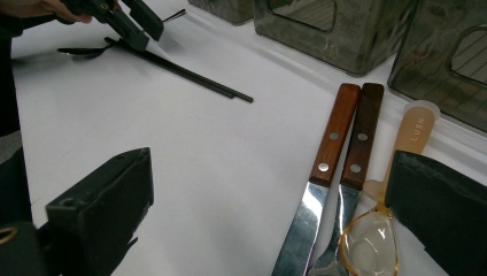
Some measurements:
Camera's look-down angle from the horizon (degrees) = 47
